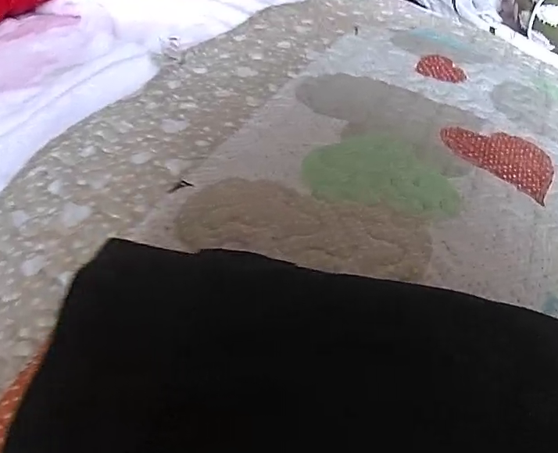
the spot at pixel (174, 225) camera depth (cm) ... 24.3
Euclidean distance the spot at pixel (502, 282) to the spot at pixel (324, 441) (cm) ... 14.1
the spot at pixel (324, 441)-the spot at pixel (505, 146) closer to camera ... spot at pixel (324, 441)
